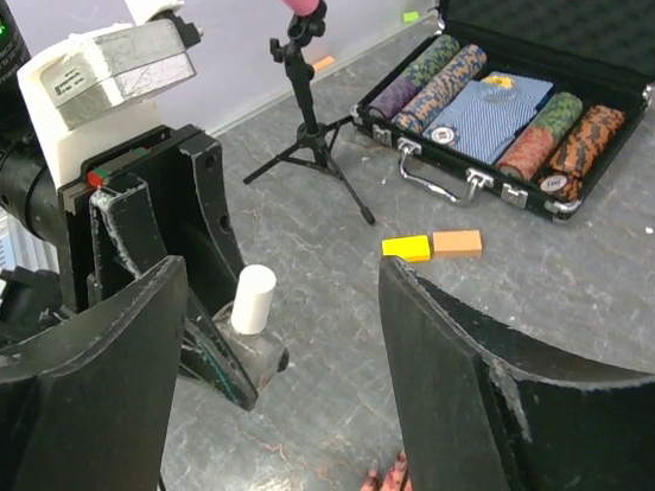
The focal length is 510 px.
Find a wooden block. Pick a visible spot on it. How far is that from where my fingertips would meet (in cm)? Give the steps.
Where the fingertips would meet: at (282, 266), depth ≈ 15.0 cm
Wooden block: at (456, 244), depth ≈ 55.6 cm
Forward = object depth - fingertip depth = 55.6 - 15.0 = 40.6 cm
Right of the fingertips ≈ 18.4 cm
Down from the fingertips ≈ 2.3 cm
Total distance = sqrt(forward^2 + right^2 + down^2) = sqrt(40.6^2 + 18.4^2 + 2.3^2) = 44.6 cm
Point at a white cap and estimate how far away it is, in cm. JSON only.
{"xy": [258, 280], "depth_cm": 21.8}
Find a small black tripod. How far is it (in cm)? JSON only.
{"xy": [306, 27], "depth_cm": 52.3}
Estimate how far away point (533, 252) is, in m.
0.55
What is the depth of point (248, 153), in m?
0.73
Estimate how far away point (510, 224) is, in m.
0.57
